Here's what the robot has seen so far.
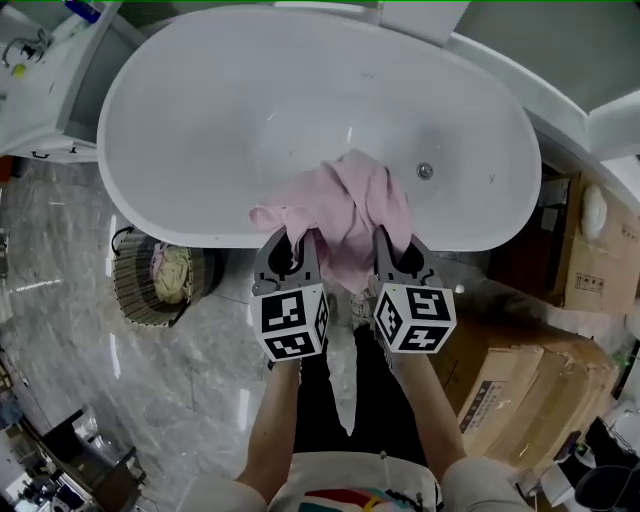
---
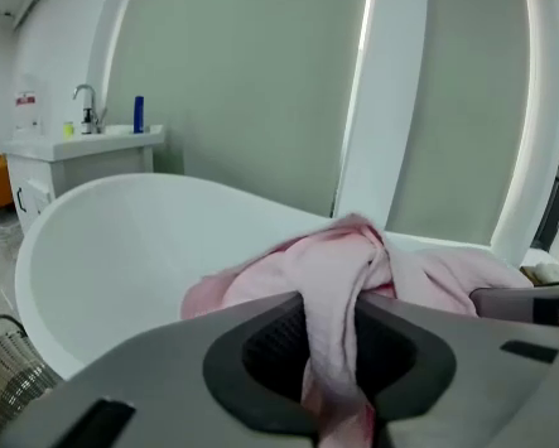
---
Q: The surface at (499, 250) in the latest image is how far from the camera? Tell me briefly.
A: Approximately 26.6in.
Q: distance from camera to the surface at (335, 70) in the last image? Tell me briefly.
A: 24.5in, roughly.
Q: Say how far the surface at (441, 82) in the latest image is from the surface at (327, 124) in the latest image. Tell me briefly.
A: Roughly 22.6in in a straight line.
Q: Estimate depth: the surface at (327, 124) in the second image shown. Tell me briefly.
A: It's 28.6in away.
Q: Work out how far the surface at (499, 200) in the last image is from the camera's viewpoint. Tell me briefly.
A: Roughly 24.6in.
